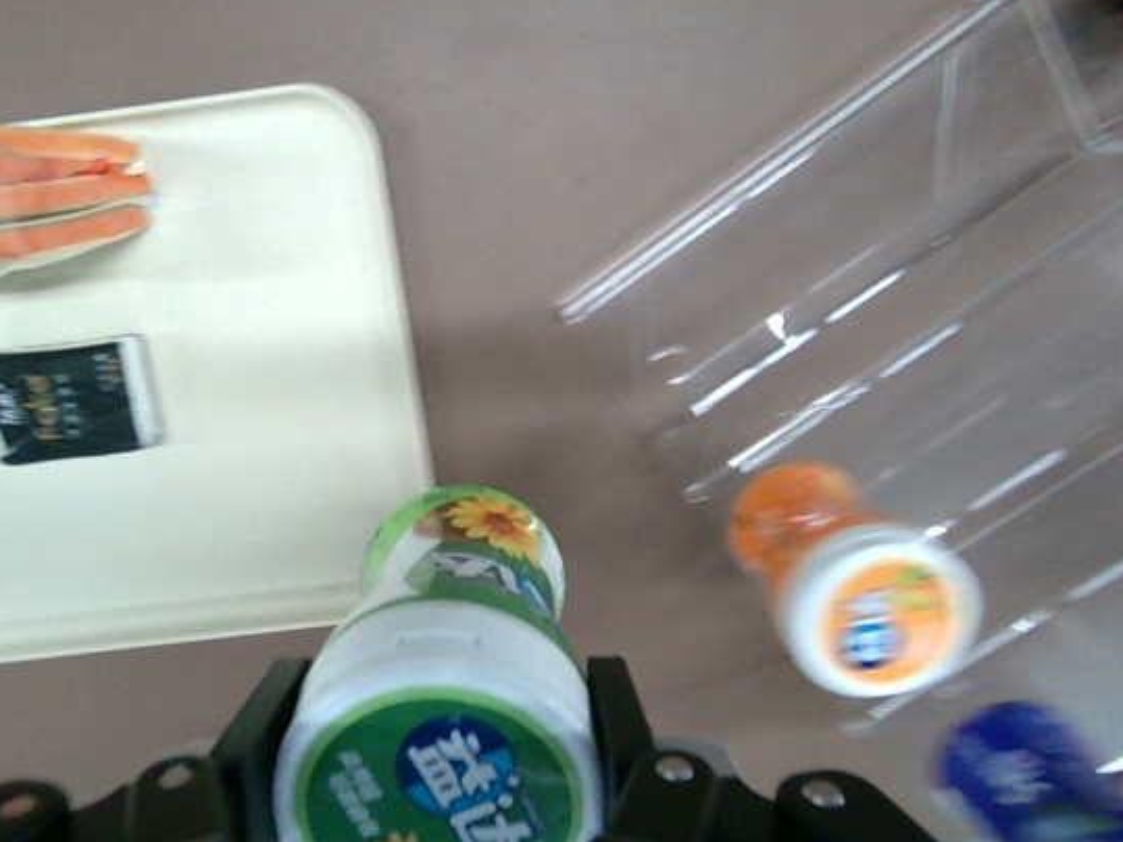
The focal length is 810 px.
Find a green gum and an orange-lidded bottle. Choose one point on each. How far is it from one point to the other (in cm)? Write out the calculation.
Green gum: pixel (444, 743), depth ≈ 12.5 cm
Orange-lidded bottle: pixel (853, 588), depth ≈ 24.3 cm
Difference across the image ≈ 11.5 cm
Depth difference = 24.3 − 12.5 = 11.8 cm
Straight-line distance = √(difference across the image² + depth difference²) = √(11.5² + 11.8²) = 16.5 cm
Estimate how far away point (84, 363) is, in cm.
37.0
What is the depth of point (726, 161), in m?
0.38
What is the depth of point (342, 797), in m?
0.13
